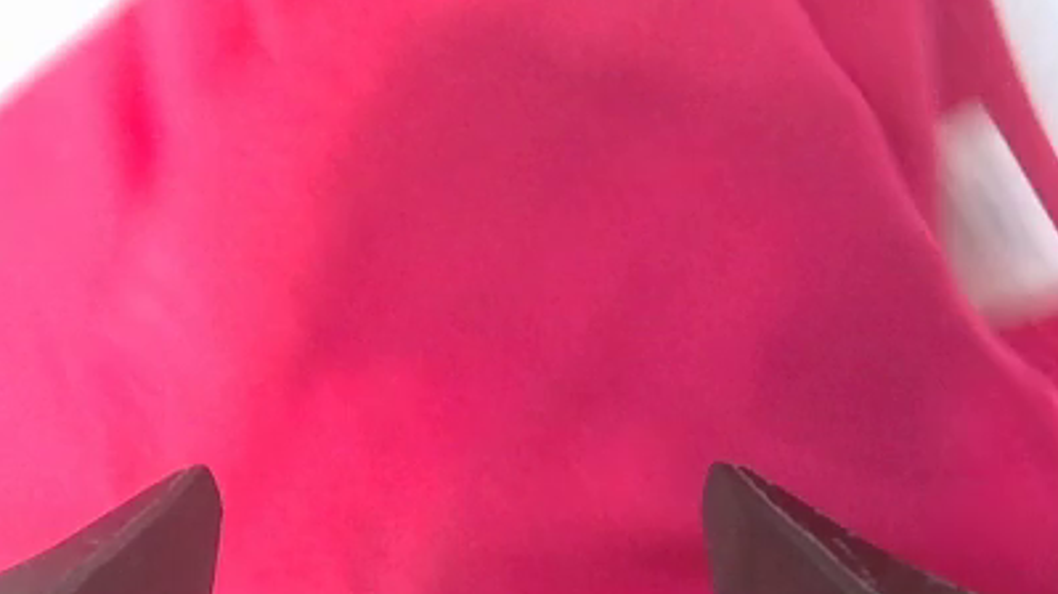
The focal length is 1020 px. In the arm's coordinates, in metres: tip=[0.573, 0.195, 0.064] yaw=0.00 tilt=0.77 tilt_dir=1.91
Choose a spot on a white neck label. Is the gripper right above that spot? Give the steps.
White neck label: at (1003, 208)
Going straight down, the gripper lands at: (511, 437)
Error right in the image ~ 0.073 m
Error up in the image ~ 0.037 m
Image right, in the arm's axes = (cos(yaw), sin(yaw)) = (cos(0.00), sin(0.00)) = (1.000, 0.000)
Image up, in the arm's axes = (-sin(yaw), cos(yaw)) = (0.000, 1.000)
Move = error right * image right + error up * image up = 0.073 * (1.000, 0.000) + 0.037 * (0.000, 1.000) = (0.073, 0.037) m
Goal = tip + move = (0.573, 0.195) + (0.073, 0.037) = (0.646, 0.232) m
Distance to move = sqrt(0.073**2 + 0.037**2) = 0.082 m
Lined up (within 0.02 m)? 0.082 >= 0.02, so no
